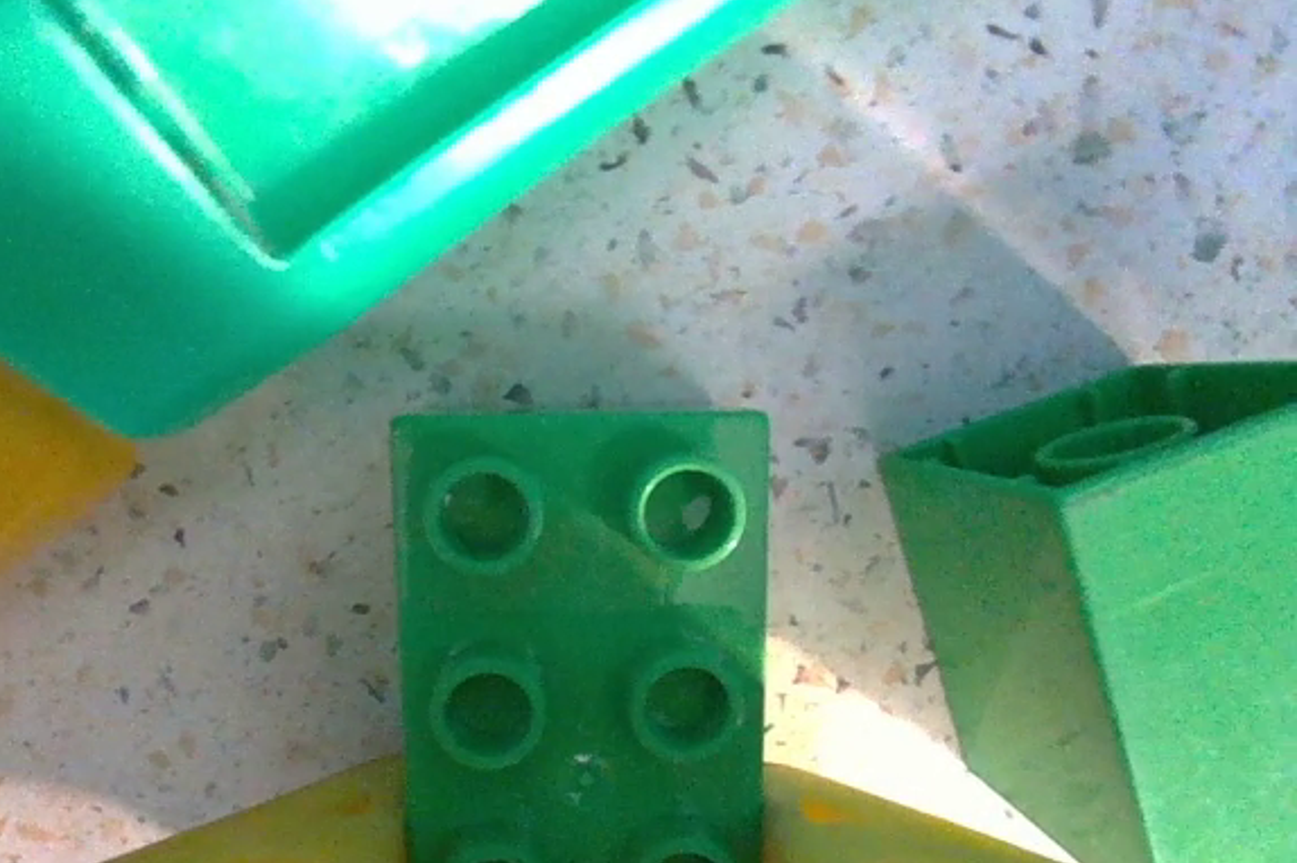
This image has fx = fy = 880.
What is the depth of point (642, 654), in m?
0.074
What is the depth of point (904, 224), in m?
0.092
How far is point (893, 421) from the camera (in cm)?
9.5
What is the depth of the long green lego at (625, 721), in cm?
7.6
